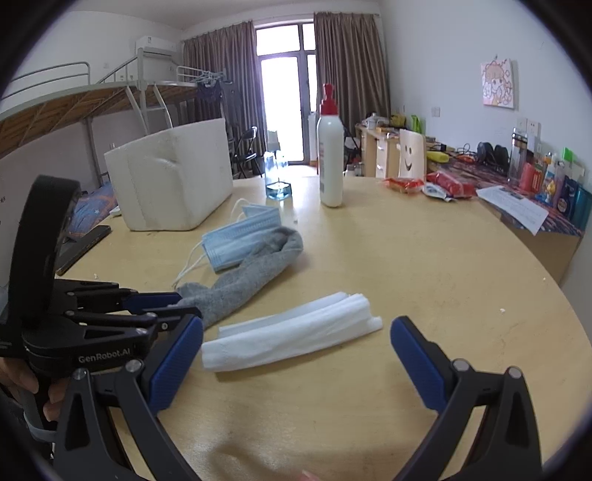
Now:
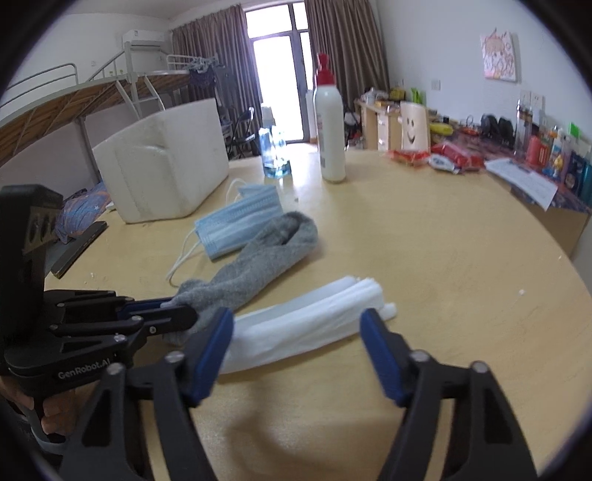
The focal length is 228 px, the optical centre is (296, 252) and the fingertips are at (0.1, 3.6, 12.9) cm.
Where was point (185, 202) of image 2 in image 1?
[191, 216]
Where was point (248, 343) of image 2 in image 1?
[249, 343]
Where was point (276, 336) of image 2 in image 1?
[275, 339]
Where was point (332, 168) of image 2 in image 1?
[330, 194]
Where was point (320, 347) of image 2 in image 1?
[312, 352]
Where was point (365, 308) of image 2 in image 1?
[355, 318]
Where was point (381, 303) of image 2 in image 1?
[368, 316]
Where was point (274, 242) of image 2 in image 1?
[266, 254]
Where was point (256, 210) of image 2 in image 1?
[260, 229]
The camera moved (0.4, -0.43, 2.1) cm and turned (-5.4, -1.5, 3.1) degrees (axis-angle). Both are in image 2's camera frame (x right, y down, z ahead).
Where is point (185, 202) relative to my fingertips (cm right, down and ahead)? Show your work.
Match in image 1: (191, 216)
Lens distortion: too large to triangulate
Estimated depth ≈ 29.3 cm
Right of the camera ≈ -15.9 cm
Down from the camera ≈ -7.1 cm
Offset = (right, down, depth) - fingertips = (-15.9, -7.1, 29.3) - (0.1, 3.6, 12.9) = (-16.0, -10.7, 16.4) cm
Is that point where the fingertips would close? no
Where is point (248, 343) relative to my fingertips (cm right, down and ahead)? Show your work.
Match in image 1: (249, 343)
Lens distortion: small
With the camera's turn undone = (249, 343) rotated by (5.4, 1.5, -3.1) degrees = (261, 321)
Disparity in y = 321 - 343 = -22 px
Pixels from centre = 321 - 252 = 69 px
Depth = (focal length * move down - pixels from centre * move ahead) / disparity = (228 * (-0.43) - 69 * 2.1) / (-22) = (-98.04 - 144.9) / (-22) = -242.94 / (-22) = 11.0 cm
Right of the camera ≈ -2.5 cm
Down from the camera ≈ 4.7 cm
Offset = (right, down, depth) - fingertips = (-2.5, 4.7, 11.0) - (0.1, 3.6, 12.9) = (-2.6, 1.1, -1.9) cm
Is that point where the fingertips would close? maybe
